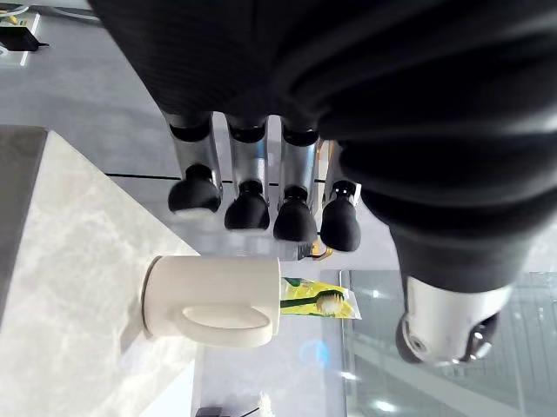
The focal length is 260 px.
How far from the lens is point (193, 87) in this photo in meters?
0.09

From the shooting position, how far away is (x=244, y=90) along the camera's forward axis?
0.261 ft

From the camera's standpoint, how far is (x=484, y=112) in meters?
0.05

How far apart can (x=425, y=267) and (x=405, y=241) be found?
2.1cm

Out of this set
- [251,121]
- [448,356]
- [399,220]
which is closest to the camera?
[399,220]

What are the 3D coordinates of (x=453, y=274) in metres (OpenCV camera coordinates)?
(0.066, 0.022, 0.105)

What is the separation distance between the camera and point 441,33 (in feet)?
0.14

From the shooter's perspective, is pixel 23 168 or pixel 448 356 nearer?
pixel 23 168

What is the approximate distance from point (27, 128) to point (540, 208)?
20.1 centimetres

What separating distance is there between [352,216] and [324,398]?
1.992 feet

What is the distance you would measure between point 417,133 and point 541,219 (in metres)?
0.04

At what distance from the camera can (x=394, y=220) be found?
0.08 m

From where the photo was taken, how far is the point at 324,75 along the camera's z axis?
5.2 cm

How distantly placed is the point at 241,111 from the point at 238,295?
0.609 ft

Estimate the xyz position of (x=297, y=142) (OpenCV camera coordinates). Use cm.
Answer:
(0.5, -3.7, 12.6)

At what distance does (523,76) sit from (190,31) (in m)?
0.07

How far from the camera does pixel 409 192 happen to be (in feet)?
0.22

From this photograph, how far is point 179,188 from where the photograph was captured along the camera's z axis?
124mm

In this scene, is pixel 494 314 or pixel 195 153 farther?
pixel 494 314

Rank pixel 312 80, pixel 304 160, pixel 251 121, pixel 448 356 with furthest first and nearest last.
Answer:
1. pixel 448 356
2. pixel 304 160
3. pixel 251 121
4. pixel 312 80

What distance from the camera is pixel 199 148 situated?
12.1 centimetres

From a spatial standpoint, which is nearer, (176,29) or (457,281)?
(176,29)

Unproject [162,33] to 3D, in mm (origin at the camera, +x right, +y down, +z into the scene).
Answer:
(-30, -45, 63)
